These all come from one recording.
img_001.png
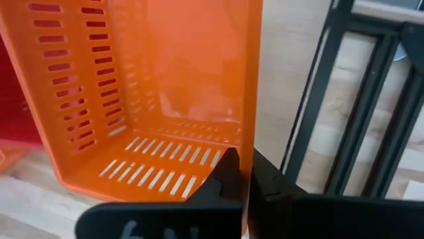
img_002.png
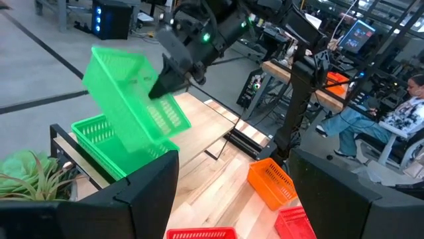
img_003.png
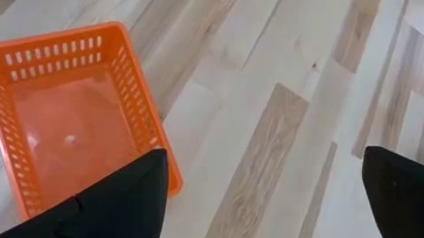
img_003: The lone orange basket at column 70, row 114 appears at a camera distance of 35 centimetres.
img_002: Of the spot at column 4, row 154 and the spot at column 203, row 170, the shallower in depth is the spot at column 203, row 170.
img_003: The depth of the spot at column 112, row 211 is 7 centimetres.
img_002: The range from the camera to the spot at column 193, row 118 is 62 centimetres.
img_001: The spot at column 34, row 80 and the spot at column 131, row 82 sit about 7 centimetres from each other.
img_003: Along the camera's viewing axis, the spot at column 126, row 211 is 8 centimetres out.
